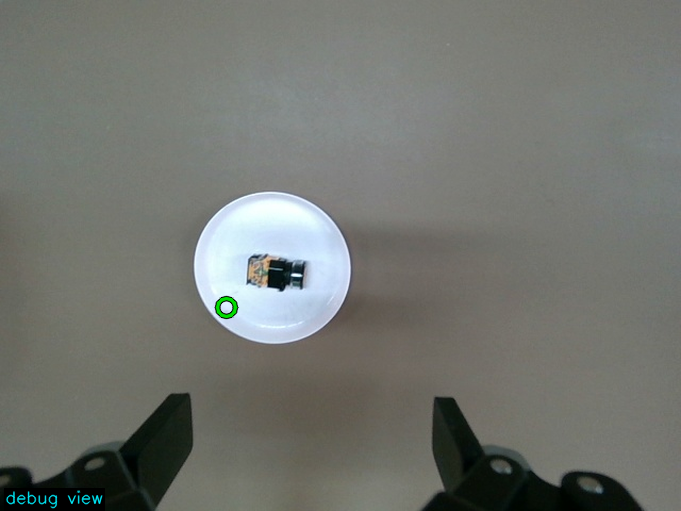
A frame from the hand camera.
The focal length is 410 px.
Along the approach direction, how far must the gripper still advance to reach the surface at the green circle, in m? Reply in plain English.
Approx. 0.34m.
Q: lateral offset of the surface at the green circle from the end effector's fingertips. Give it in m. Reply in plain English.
Around 0.13m left.
